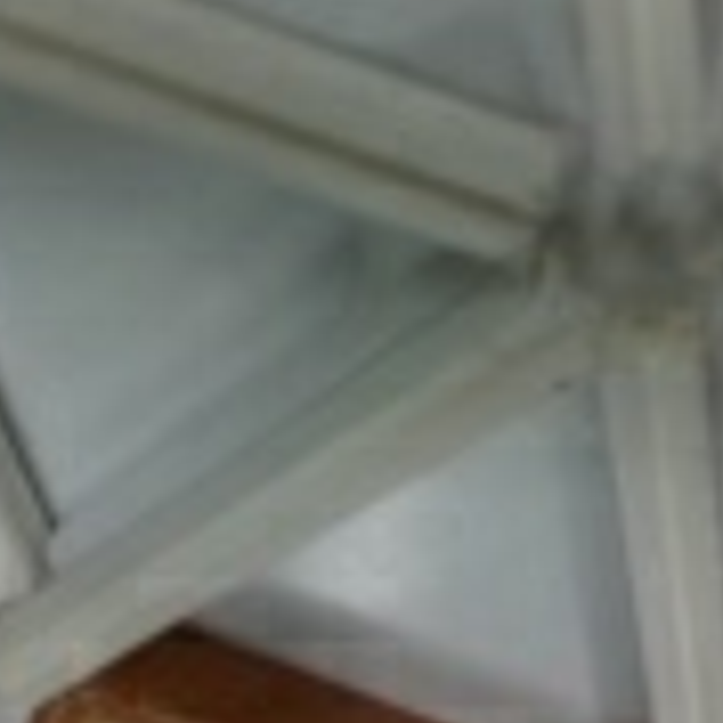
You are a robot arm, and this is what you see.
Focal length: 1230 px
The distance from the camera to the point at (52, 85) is 9.6 cm.
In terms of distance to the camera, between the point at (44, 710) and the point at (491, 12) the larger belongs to the point at (44, 710).
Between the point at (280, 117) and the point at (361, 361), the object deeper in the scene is the point at (361, 361).
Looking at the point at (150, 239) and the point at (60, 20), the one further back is the point at (150, 239).
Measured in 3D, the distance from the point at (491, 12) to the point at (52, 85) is 3.5 cm.
